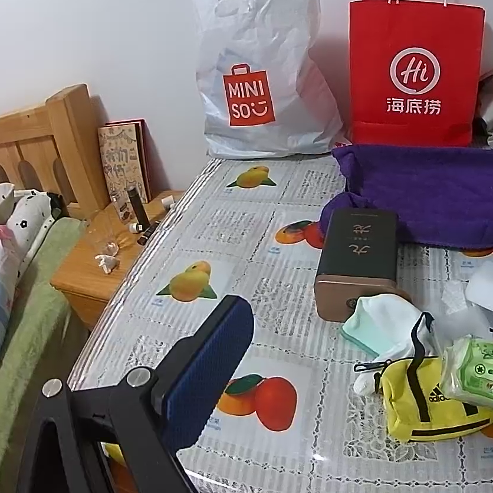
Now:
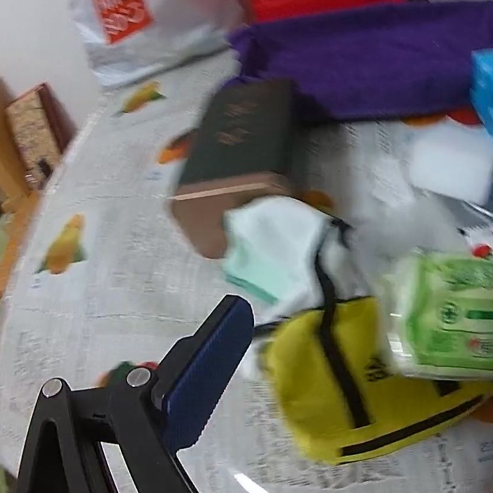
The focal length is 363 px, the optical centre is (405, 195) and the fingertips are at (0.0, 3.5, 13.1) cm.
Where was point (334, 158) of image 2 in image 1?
[413, 270]
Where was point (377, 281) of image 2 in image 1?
[443, 349]
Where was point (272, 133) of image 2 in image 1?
[386, 253]
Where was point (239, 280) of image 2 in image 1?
[349, 337]
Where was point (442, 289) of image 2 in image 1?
[478, 356]
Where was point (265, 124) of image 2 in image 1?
[380, 243]
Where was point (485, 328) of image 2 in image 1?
out of view
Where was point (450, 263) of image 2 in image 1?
[484, 344]
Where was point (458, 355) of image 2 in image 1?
[482, 390]
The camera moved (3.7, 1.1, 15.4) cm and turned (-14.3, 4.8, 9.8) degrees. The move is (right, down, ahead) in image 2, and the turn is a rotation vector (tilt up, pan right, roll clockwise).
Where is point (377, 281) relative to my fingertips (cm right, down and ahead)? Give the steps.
Same point in image 1: (443, 349)
Lens distortion: too large to triangulate
Depth by eye: about 16.9 cm
Right of the camera = (x - centre x) * depth / focal length = (377 - 405) * 16.9 / 363 = -1.3 cm
Down from the camera = (y - centre y) * depth / focal length = (281 - 195) * 16.9 / 363 = 4.0 cm
Offset = (right, down, depth) - fingertips = (-1.3, 4.0, 16.9) - (0.0, 3.5, 13.1) = (-1.3, 0.5, 3.8) cm
Would closing now pinch that exact spot? no
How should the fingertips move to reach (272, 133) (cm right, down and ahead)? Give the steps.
Same point in image 1: (386, 253)
Lens distortion: too large to triangulate
Depth by eye: about 21.5 cm
Right of the camera: about -8.4 cm
Down from the camera: about -3.9 cm
Offset = (right, down, depth) - fingertips = (-8.4, -3.9, 21.5) - (0.0, 3.5, 13.1) = (-8.4, -7.4, 8.4) cm
Would closing now pinch that exact spot? no
